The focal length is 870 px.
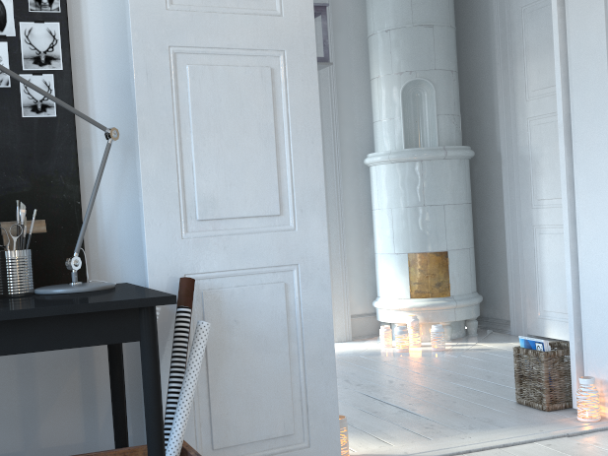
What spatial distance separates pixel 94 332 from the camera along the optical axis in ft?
6.80

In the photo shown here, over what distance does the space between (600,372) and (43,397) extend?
228 cm

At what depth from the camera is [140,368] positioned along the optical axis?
9.31 feet

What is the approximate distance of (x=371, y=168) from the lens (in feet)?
20.6

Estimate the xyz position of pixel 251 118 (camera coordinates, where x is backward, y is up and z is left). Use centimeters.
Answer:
(-287, 36, 17)

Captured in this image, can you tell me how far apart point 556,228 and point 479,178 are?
0.98 m

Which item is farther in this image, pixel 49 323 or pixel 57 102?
pixel 57 102

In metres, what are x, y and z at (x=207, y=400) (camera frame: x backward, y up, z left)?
(-2.77, -0.55, 0.31)

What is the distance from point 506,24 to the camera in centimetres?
609

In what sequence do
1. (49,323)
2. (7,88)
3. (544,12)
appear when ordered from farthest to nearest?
1. (544,12)
2. (7,88)
3. (49,323)

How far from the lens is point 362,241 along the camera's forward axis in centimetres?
651

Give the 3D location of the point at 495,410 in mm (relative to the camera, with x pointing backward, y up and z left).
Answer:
(-3986, -824, -861)

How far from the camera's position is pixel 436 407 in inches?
161

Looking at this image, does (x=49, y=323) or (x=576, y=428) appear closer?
(x=49, y=323)

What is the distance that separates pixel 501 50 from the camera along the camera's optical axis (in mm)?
6173

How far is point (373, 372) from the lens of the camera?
16.6 feet

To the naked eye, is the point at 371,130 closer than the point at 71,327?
No

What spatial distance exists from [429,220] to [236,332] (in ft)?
11.1

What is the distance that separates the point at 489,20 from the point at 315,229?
392cm

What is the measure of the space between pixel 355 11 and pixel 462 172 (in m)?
1.46

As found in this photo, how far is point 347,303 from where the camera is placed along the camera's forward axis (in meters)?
6.39

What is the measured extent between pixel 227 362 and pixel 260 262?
0.35 m

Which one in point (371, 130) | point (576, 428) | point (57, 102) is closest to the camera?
point (57, 102)
